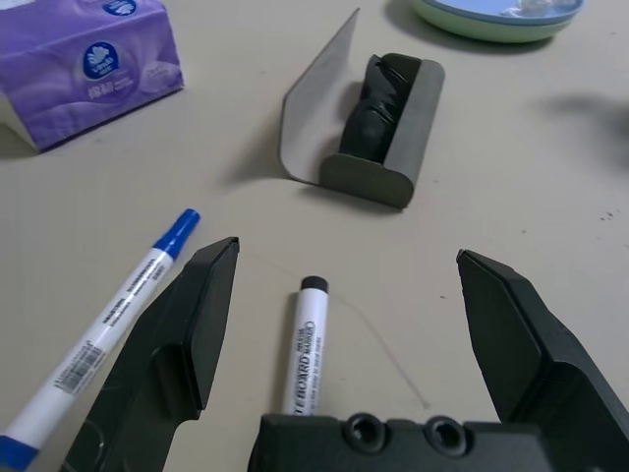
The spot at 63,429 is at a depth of 15 cm.
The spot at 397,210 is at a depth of 24 cm.
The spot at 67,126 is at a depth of 25 cm.
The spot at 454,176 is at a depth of 26 cm.
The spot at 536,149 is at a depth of 29 cm.
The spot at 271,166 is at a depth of 26 cm.
